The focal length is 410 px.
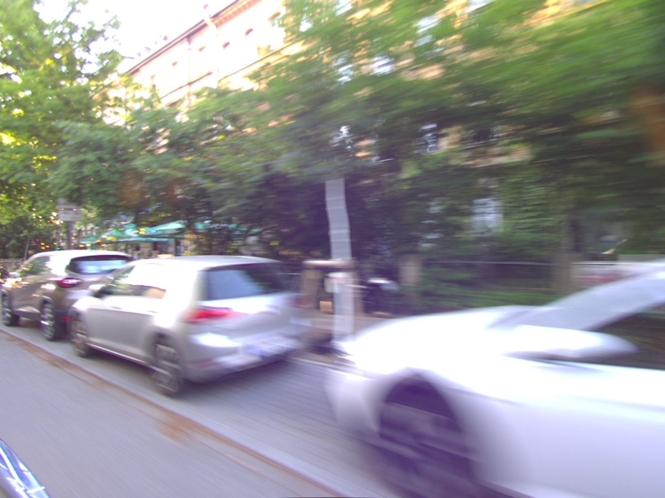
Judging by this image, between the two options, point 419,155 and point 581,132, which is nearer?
point 581,132

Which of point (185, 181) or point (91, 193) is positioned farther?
point (185, 181)

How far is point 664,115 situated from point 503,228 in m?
7.94

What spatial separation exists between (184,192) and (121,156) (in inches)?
85.0

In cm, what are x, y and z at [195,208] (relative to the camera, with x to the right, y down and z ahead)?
(-417, -121, 1267)

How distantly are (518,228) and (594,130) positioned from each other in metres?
7.93

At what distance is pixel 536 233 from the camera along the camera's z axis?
13170 millimetres

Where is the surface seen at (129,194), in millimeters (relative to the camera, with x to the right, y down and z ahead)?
(-5746, -1494, 11739)

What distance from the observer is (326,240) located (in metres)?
10.5

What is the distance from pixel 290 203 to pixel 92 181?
5.42 m

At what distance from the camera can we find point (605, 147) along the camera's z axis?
630 centimetres

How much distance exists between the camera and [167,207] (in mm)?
13750

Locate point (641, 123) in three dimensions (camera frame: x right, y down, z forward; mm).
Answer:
(4005, -1590, 5393)

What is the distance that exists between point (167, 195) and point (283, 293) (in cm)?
933

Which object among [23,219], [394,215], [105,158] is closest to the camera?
[394,215]

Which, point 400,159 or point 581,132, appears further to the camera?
point 400,159

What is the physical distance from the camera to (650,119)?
5.61 m

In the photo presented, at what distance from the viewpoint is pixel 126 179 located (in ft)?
37.8

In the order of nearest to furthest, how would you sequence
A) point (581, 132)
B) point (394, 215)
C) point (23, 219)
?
point (581, 132) < point (394, 215) < point (23, 219)

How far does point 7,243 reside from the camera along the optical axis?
32045 millimetres

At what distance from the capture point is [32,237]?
105 ft

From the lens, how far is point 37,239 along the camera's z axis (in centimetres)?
3346

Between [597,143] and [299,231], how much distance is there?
682cm
